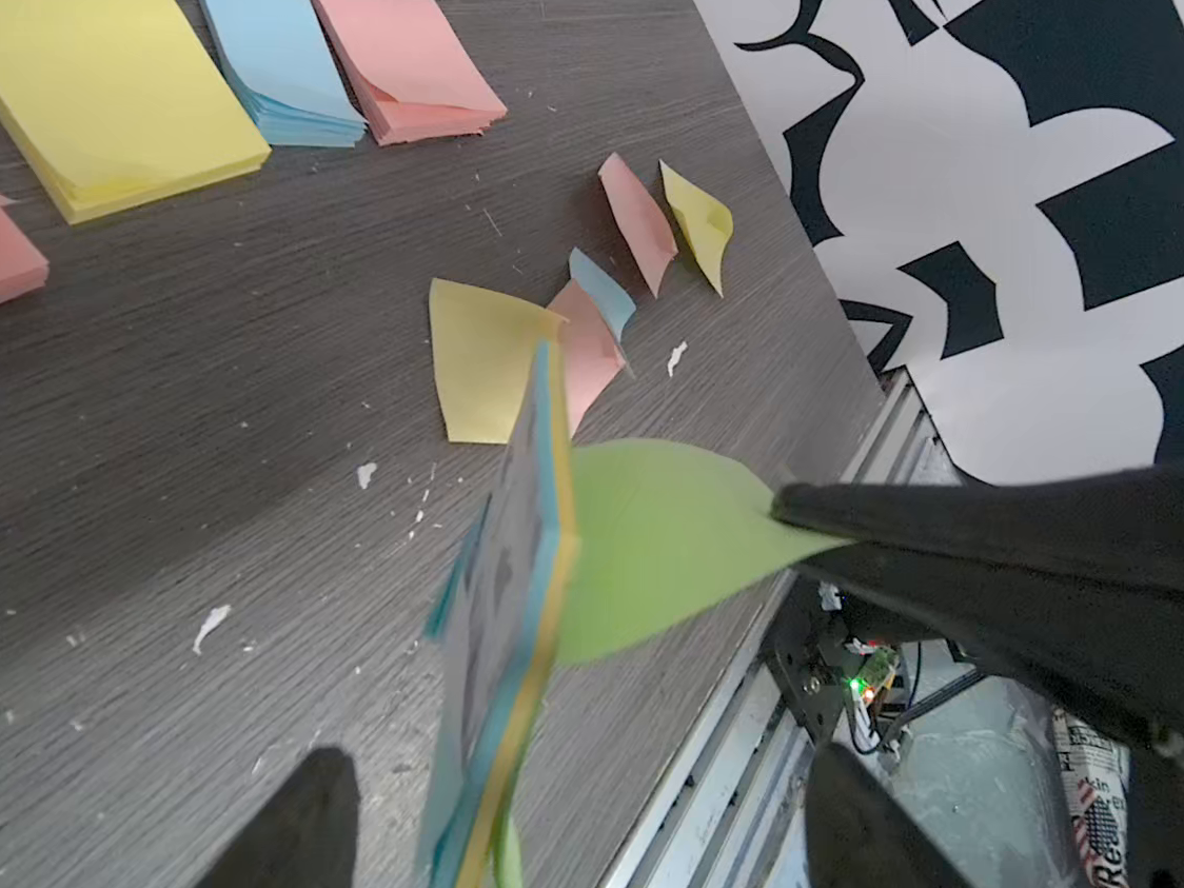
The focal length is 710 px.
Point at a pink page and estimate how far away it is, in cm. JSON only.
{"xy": [642, 221], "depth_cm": 46.6}
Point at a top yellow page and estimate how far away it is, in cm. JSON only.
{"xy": [86, 59], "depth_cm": 24.4}
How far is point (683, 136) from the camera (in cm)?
55.6
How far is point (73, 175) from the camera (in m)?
0.228
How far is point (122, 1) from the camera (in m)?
0.259
